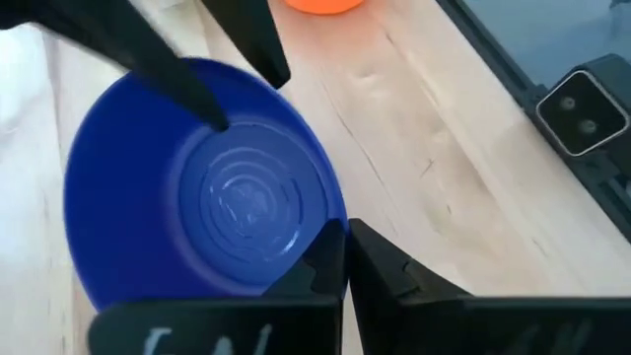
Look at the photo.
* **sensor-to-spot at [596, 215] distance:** 0.200 metres.
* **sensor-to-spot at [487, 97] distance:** 0.239 metres.
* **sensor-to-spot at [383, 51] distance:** 0.262 metres.
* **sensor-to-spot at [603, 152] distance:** 0.186 metres.
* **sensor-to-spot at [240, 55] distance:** 0.271 metres.
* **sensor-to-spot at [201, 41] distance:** 0.280 metres.
